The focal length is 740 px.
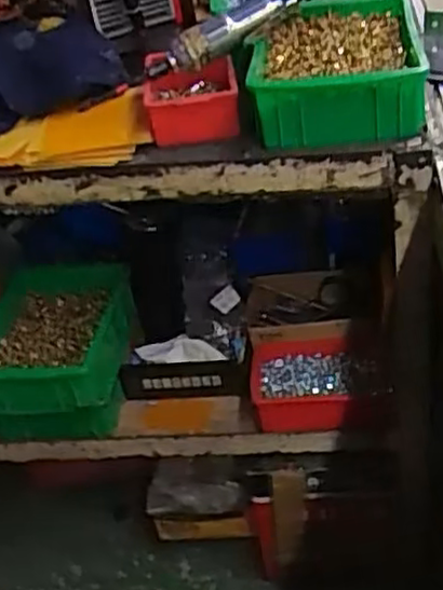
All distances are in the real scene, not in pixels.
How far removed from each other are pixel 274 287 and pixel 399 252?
0.381 m

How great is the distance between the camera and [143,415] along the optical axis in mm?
1031

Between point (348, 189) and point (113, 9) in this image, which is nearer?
point (348, 189)

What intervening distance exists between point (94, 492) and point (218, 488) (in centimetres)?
35.7

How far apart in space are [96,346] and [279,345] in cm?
27.6

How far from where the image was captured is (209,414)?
3.400 ft

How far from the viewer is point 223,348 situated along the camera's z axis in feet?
3.499

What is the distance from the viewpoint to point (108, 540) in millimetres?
1306

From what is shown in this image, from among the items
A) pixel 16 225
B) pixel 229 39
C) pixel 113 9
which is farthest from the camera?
pixel 16 225

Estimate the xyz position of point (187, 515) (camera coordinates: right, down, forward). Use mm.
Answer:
(-52, 344, 1157)

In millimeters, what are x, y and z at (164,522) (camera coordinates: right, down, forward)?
(-88, 360, 1172)

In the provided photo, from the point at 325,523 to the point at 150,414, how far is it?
0.298m

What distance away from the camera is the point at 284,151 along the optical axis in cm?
73.6

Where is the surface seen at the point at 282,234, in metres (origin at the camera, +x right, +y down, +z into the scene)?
(0.102, -0.099, 1.207)

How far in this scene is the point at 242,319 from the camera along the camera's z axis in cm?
111.0

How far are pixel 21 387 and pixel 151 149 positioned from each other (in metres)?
0.371

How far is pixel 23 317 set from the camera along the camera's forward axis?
43.71 inches

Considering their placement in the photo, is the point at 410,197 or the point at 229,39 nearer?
the point at 410,197

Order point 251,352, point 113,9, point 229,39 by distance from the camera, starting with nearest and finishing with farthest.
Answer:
point 229,39 < point 113,9 < point 251,352

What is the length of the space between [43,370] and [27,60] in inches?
14.59

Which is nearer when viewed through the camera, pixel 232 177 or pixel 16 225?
pixel 232 177

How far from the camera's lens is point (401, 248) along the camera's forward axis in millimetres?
769

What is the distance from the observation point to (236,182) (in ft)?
2.457
